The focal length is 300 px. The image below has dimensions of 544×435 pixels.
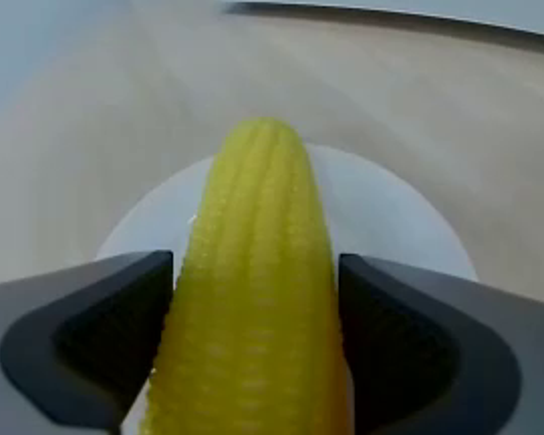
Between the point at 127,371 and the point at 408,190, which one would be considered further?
the point at 408,190

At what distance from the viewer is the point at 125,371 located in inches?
3.15

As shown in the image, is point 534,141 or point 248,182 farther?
point 534,141

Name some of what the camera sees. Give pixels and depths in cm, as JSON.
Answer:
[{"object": "plate", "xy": [420, 222], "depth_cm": 12.4}, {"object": "corn cob", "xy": [242, 391], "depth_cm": 7.7}]

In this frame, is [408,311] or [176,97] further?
[176,97]

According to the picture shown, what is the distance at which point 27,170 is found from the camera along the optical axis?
0.654 ft

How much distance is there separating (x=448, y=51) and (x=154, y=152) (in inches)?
8.47

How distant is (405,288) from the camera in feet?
0.24

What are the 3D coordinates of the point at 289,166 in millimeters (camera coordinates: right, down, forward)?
(6, -19, 111)

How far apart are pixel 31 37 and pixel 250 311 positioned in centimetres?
111.1

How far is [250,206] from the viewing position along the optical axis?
0.337 feet

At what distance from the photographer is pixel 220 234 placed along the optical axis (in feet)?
0.33

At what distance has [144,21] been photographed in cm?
29.8

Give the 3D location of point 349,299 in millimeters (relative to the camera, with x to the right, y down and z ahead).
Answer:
(23, 25, 93)

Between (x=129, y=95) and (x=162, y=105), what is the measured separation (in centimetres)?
4.2

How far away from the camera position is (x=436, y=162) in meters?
0.14

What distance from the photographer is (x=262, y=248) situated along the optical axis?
0.316ft

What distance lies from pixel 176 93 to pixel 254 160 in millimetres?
137
